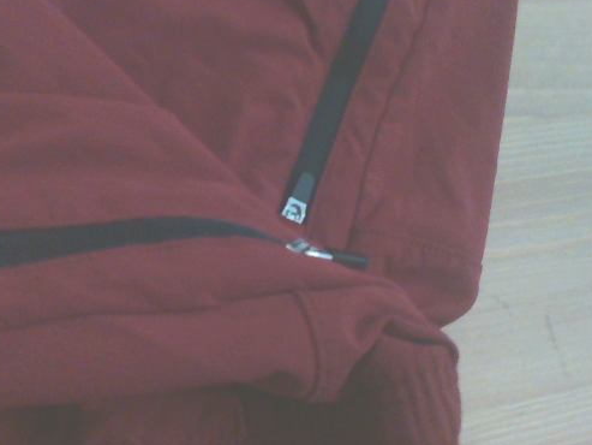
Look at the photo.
Q1. What is the Euclidean distance between the spot at (516, 214) and the spot at (543, 352) (millimetres)?
A1. 63

Q2. How far off is the spot at (483, 328) from whoever took this picture (millimetres)?
A2. 323

Q3. Work out how far the spot at (578, 64) is from the camera's viewpoint. In millimetres, please.
A3. 370

